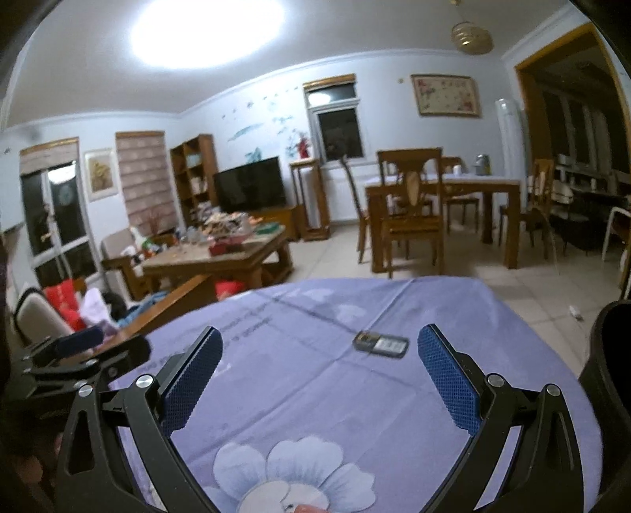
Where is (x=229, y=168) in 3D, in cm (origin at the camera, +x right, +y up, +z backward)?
(-157.0, 171.3, -392.9)

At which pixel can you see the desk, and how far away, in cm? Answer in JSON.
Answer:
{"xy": [275, 394], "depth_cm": 21.9}

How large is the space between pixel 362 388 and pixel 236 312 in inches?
9.71

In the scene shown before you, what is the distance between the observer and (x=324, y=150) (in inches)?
141.79

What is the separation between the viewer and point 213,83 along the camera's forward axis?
3056 millimetres

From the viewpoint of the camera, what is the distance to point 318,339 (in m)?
0.295

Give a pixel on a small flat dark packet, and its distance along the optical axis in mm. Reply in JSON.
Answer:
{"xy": [380, 344], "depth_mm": 265}

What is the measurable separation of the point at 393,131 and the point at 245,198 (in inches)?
99.86

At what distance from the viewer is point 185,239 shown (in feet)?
8.479

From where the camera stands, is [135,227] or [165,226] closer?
[135,227]

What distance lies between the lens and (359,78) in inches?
114.64

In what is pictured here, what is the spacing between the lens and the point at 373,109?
308.1 cm

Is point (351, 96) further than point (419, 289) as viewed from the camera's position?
Yes

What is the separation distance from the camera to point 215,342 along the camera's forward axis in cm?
9.4

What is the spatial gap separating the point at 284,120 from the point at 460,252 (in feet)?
10.538

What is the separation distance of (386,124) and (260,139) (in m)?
2.047

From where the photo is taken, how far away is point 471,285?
0.337m

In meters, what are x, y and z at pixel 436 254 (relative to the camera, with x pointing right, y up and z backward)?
(1.135, 0.096, -2.135)
